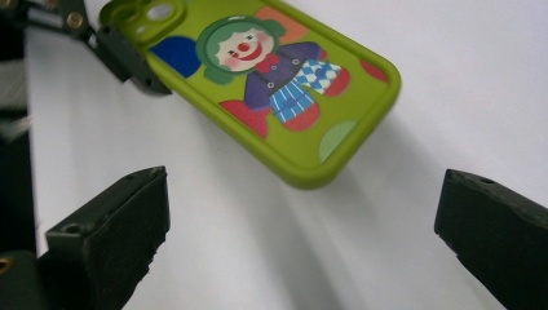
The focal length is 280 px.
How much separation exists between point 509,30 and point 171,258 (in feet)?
0.976

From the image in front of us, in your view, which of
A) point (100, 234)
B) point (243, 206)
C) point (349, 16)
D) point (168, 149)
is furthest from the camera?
point (349, 16)

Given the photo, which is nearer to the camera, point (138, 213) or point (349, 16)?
point (138, 213)

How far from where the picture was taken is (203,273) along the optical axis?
0.164m

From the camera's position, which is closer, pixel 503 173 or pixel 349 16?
pixel 503 173

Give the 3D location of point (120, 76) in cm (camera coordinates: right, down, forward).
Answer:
(-7.2, -3.7, 13.1)

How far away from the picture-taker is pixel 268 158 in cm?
11.3

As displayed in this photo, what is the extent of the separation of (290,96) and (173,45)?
66 millimetres

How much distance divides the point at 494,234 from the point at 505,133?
5.81 inches

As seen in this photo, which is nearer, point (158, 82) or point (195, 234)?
point (158, 82)

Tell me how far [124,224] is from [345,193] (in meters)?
0.136

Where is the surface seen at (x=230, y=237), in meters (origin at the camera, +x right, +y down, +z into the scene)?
(-0.026, 0.050, 0.172)

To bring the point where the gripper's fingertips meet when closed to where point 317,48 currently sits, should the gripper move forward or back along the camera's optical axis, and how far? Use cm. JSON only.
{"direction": "forward", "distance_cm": 2.5}

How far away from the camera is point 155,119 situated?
22.2cm

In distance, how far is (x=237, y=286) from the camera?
0.519 feet

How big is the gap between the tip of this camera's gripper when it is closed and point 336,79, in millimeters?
48

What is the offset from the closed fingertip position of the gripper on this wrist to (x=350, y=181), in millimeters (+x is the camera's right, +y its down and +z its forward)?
(40, 10, 65)

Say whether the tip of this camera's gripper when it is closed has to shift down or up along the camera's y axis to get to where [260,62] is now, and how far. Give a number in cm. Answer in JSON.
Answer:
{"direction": "up", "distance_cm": 5.1}

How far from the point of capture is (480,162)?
17.2 cm

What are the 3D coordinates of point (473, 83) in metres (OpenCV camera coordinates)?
(0.143, -0.051, 0.199)

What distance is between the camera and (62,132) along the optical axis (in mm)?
230

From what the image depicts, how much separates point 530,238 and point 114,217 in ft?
0.298

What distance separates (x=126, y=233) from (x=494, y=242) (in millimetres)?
89

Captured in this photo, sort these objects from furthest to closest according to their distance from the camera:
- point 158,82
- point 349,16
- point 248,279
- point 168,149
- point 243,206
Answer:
1. point 349,16
2. point 168,149
3. point 243,206
4. point 248,279
5. point 158,82

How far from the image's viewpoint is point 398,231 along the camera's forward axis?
16.0 centimetres

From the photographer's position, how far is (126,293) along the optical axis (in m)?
0.065

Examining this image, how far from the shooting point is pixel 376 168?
0.179 meters
